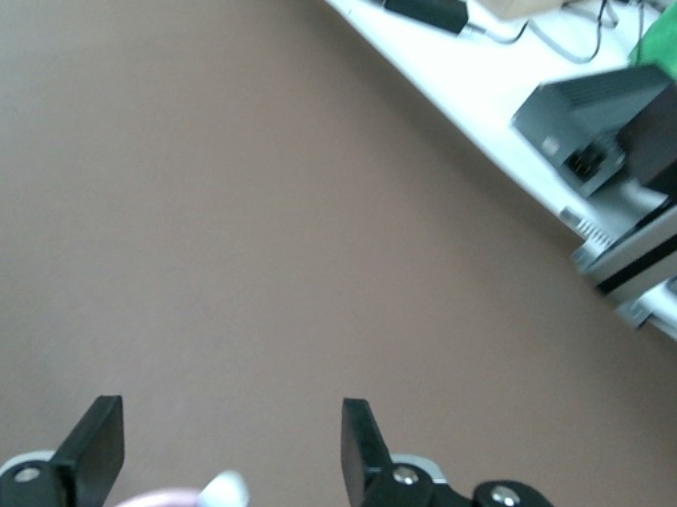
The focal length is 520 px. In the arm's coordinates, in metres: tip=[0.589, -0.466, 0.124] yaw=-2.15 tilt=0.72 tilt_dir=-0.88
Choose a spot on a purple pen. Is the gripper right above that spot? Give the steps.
Purple pen: pixel (222, 503)
Going straight down, the gripper lands at: (184, 481)
Error right in the image ~ 0.011 m
Error up in the image ~ -0.015 m
Image right, in the arm's axes = (cos(yaw), sin(yaw)) = (cos(-2.15), sin(-2.15)) = (-0.547, -0.837)
Image up, in the arm's axes = (-sin(yaw), cos(yaw)) = (0.837, -0.547)
Move = error right * image right + error up * image up = 0.011 * (-0.547, -0.837) + (-0.015) * (0.837, -0.547) = (-0.019, -0.001) m
Goal = tip + move = (0.589, -0.466) + (-0.019, -0.001) = (0.570, -0.467) m
Distance to move = sqrt((-0.019)**2 + (-0.001)**2) = 0.019 m
Lined up (within 0.02 m)? 0.019 < 0.02, so yes
